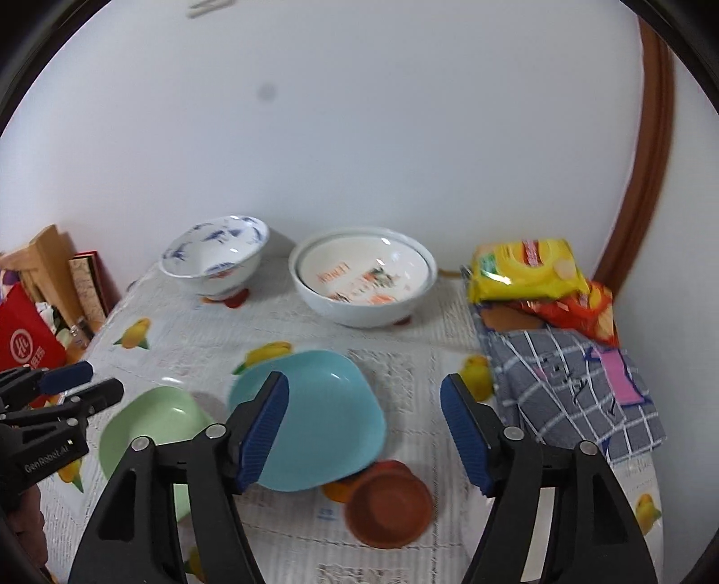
Looking at this photo, what's the depth of the point at x=340, y=252?
Options: 43.3 cm | 25.4 cm

43.3 cm

How far off is the blue plate seen at x=315, y=418 from whoever took this picture?
Options: 17.2 cm | 26.2 cm

26.2 cm

Which has more distance from the camera: the point at x=216, y=518 or the point at x=331, y=505?
Options: the point at x=216, y=518 | the point at x=331, y=505

the point at x=331, y=505

What is the Euclidean distance between the point at x=471, y=240 and the blue plate seen at x=315, y=418?
Options: 38.6 cm | 69.7 cm

38.6 cm

So is the brown saucer seen at x=389, y=506 further from the camera than 7.9 cm, would you say?
Options: No | Yes

Yes

please estimate depth for the point at x=399, y=378
Options: 30.8 cm | 19.8 cm

30.8 cm

